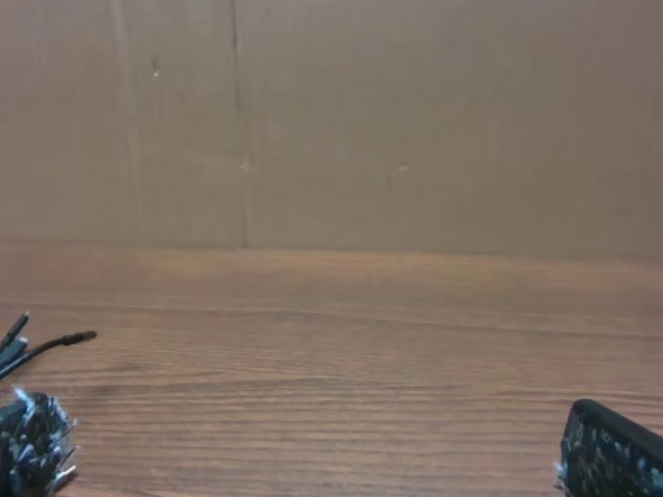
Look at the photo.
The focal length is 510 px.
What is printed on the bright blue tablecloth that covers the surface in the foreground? There is no blue tablecloth; the surface is bare, brown and wood-grained.
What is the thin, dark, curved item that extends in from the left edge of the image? It appears to be a black cable or wire.
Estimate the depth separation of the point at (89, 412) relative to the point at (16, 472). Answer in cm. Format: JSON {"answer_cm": 30.1}
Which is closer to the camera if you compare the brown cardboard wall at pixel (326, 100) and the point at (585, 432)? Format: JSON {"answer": "point at (585, 432)"}
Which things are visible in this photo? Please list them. A wood-grain surface, a plain brownish wall, dark gripper parts with frayed edges, and a thin black cable.
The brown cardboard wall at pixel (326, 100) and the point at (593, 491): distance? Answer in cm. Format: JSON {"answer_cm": 53.3}
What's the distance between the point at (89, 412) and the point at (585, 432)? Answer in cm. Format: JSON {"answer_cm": 38.1}
